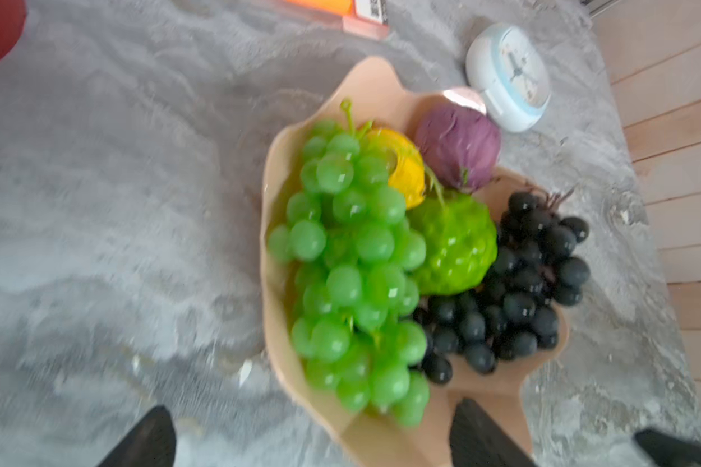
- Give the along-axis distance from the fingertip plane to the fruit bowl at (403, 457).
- Looks like 2.8 inches.
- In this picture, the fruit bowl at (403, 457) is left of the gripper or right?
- For the fruit bowl at (403, 457), it's right.
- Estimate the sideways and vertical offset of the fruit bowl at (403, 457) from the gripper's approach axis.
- Go 2.1 inches to the right and 5.1 inches down.
